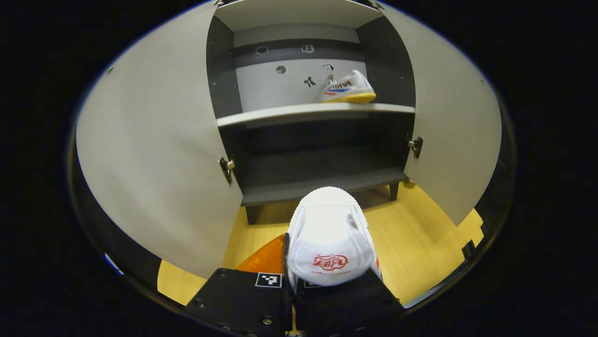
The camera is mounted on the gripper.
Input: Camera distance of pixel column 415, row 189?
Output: About 40.5 cm.
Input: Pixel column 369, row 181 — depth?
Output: About 31.6 cm.
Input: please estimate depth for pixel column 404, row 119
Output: About 30.0 cm.
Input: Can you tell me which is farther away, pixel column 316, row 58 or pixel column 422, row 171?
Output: Pixel column 316, row 58.
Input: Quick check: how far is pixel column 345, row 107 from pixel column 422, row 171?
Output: About 25.6 cm.
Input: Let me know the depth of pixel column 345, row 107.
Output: About 23.6 cm.
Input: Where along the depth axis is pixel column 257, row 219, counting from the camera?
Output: About 40.2 cm.
